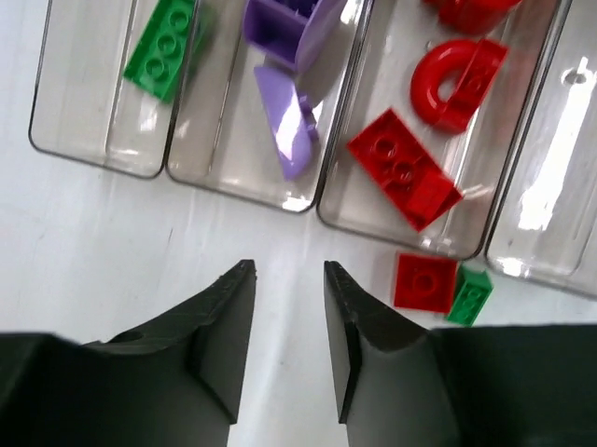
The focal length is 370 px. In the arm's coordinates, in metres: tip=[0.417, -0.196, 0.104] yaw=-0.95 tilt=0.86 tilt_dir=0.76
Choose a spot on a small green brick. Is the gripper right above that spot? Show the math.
Small green brick: at (470, 295)
Going straight down, the gripper lands at: (314, 248)
Offset right in the picture ≈ 0.093 m
Offset up in the picture ≈ -0.026 m
Picture right, in the arm's axes = (cos(yaw), sin(yaw)) = (cos(-0.95), sin(-0.95)) = (0.582, -0.813)
Picture up, in the arm's axes = (-sin(yaw), cos(yaw)) = (0.813, 0.582)
Move = offset right × picture right + offset up × picture up = 0.093 × (0.582, -0.813) + (-0.026) × (0.813, 0.582) = (0.033, -0.091) m
New position = tip + move = (0.417, -0.196) + (0.033, -0.091) = (0.450, -0.287) m
Distance to move = √(0.033² + (-0.091)²) = 0.097 m
Lined up (within 0.02 m)? 0.097 ≥ 0.02, so no
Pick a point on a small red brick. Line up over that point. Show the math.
Small red brick: at (424, 279)
Going straight down, the gripper lands at: (314, 248)
Offset right in the picture ≈ 0.066 m
Offset up in the picture ≈ -0.016 m
Picture right, in the arm's axes = (cos(yaw), sin(yaw)) = (cos(-0.95), sin(-0.95)) = (0.582, -0.813)
Picture up, in the arm's axes = (-sin(yaw), cos(yaw)) = (0.813, 0.582)
Move = offset right × picture right + offset up × picture up = 0.066 × (0.582, -0.813) + (-0.016) × (0.813, 0.582) = (0.025, -0.063) m
New position = tip + move = (0.417, -0.196) + (0.025, -0.063) = (0.442, -0.259) m
Distance to move = √(0.025² + (-0.063)²) = 0.068 m
Lined up to begin with (within 0.02 m)? 0.068 ≥ 0.02, so no
